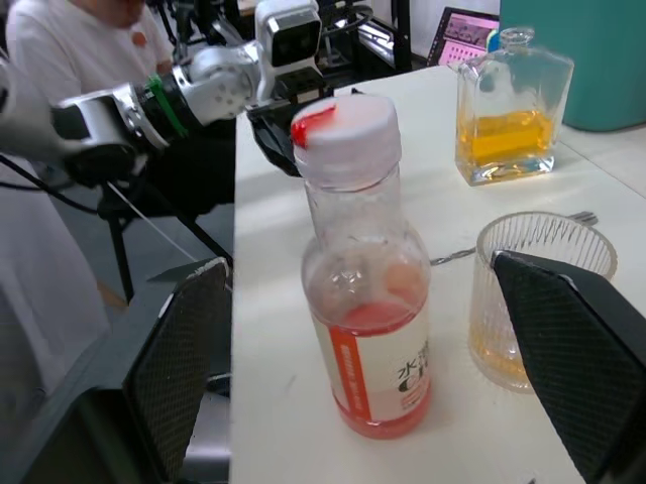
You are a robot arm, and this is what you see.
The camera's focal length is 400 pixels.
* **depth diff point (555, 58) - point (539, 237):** 0.12 metres
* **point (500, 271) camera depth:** 0.10 metres
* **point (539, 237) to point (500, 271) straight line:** 0.16 metres
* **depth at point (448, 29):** 1.14 metres
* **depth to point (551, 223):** 0.24 metres
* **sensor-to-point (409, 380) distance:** 0.21 metres
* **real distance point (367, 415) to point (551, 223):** 0.16 metres
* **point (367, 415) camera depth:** 0.22 metres
